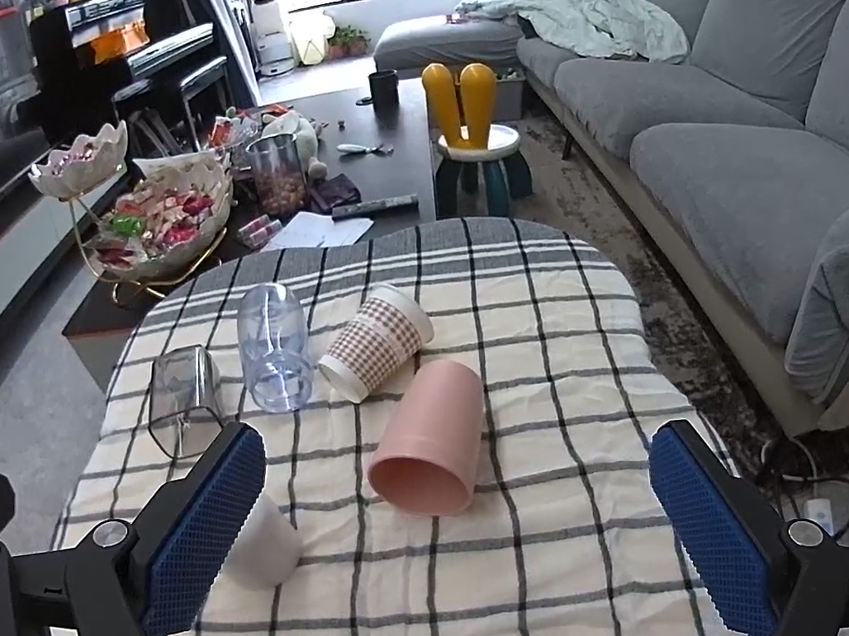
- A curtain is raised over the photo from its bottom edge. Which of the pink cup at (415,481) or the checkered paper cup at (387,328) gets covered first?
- The pink cup
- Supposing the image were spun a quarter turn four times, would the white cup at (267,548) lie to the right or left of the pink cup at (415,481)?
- Left
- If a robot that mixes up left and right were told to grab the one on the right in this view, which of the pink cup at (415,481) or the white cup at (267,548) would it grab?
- The white cup
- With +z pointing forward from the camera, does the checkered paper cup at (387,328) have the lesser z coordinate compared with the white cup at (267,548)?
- No
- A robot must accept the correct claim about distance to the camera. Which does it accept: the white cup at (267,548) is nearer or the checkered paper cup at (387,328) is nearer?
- The white cup is nearer
